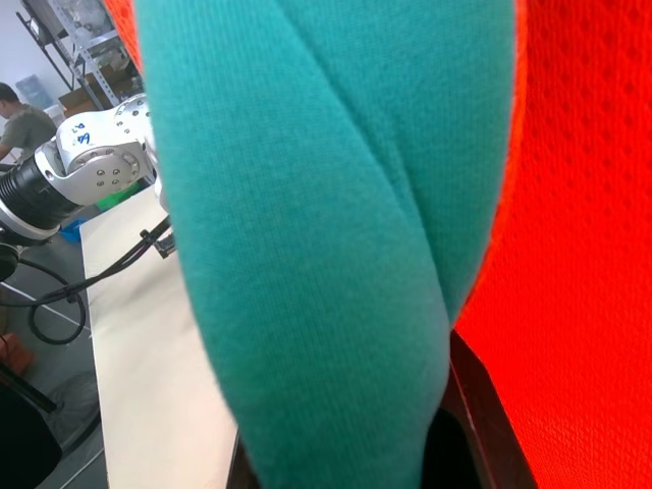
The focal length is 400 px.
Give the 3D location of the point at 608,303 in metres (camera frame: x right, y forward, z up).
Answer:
(0.078, 0.106, -0.016)

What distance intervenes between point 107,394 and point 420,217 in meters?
0.328

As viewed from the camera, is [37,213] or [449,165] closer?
[449,165]

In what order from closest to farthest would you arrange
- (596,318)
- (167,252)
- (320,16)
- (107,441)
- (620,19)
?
(320,16), (620,19), (596,318), (107,441), (167,252)

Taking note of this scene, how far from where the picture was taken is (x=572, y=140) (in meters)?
0.093

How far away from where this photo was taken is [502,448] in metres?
0.058

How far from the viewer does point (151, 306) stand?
1.217 ft

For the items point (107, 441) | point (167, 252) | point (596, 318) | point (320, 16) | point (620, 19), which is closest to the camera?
point (320, 16)

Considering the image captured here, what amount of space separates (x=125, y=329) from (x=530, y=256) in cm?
34.6

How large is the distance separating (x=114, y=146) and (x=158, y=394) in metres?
0.185

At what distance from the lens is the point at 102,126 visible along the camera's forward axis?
0.298m

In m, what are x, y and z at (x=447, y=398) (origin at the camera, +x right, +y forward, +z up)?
(0.020, 0.061, -0.024)

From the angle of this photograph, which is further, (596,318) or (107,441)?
(107,441)

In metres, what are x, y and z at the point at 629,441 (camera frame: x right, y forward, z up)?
(0.095, 0.122, -0.061)

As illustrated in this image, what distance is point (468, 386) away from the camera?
0.207 ft

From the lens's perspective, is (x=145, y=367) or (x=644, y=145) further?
(x=145, y=367)

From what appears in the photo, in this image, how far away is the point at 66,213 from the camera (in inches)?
12.53

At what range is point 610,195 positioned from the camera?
95 millimetres

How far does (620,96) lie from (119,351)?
0.365 m

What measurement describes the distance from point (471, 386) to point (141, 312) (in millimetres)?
362

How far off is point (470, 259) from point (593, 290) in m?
0.069

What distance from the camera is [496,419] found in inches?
2.40

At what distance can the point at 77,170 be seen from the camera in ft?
0.952
